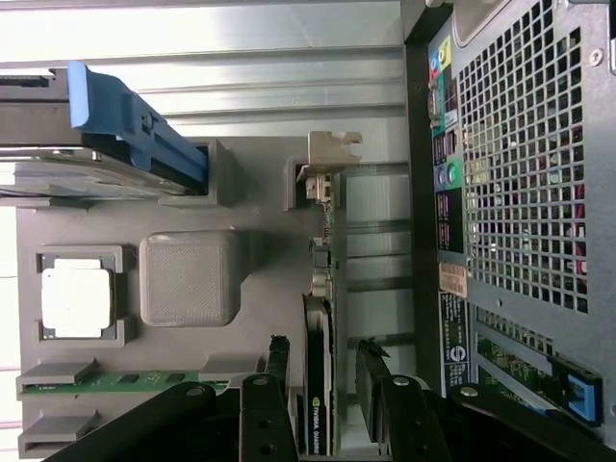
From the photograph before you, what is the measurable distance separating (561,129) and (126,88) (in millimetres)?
140

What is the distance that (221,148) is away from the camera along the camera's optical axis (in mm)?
226

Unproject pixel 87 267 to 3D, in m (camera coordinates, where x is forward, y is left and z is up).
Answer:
(0.236, 0.138, -0.020)

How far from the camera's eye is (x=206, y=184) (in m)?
0.220

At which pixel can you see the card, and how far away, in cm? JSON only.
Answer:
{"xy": [318, 318], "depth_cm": 18.3}

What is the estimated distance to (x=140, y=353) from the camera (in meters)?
0.253

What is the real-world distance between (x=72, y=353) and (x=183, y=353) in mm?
72

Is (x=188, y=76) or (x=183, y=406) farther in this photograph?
(x=188, y=76)

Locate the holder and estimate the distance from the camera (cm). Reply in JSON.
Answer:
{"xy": [259, 192], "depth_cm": 25.4}

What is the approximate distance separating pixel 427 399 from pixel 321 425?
10.1 centimetres

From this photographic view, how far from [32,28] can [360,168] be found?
0.790ft

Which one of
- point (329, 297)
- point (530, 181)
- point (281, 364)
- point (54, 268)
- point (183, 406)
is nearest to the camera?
point (183, 406)

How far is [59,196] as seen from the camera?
21.6 centimetres

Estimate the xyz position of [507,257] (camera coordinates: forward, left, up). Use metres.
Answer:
(0.166, -0.088, -0.010)

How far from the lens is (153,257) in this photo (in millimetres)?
113

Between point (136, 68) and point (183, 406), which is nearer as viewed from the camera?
point (183, 406)

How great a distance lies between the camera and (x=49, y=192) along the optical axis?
0.659ft

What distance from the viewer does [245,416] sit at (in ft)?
0.278

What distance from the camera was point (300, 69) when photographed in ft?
0.844
